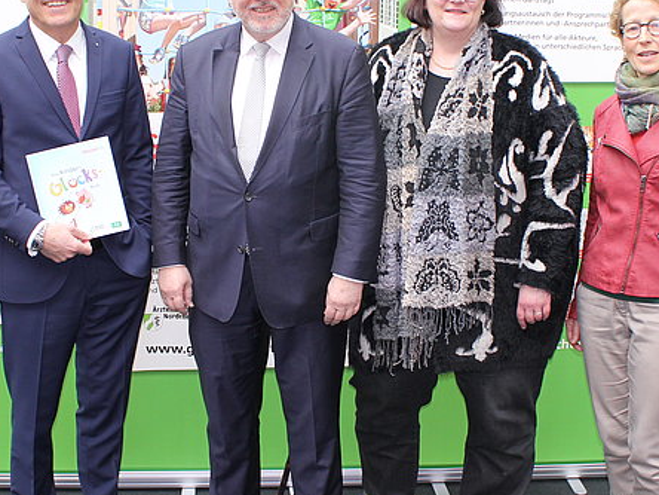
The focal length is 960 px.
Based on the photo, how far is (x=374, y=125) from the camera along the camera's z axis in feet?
8.00

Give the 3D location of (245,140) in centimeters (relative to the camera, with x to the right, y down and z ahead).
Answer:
(-21, -27, 242)

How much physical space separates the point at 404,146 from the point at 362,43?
0.70 meters

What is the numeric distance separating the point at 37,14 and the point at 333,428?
132 cm

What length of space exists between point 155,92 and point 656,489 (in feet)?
6.17

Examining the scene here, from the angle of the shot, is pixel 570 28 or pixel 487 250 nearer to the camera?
pixel 487 250

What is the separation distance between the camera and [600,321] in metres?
2.51

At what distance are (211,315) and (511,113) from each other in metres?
0.94

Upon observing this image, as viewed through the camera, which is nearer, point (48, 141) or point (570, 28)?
point (48, 141)

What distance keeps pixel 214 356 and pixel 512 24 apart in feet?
4.77

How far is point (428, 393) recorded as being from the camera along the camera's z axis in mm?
2827

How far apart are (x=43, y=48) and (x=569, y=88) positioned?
170cm

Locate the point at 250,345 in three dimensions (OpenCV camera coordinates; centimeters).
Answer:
(-21, 26, 256)

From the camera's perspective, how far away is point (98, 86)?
240cm

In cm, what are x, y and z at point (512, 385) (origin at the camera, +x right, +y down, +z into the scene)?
(51, 38, 269)

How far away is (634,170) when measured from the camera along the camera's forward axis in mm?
2383

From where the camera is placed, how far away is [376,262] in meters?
2.50

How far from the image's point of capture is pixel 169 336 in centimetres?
324

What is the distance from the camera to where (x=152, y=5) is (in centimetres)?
300

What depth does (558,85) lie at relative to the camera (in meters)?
2.54
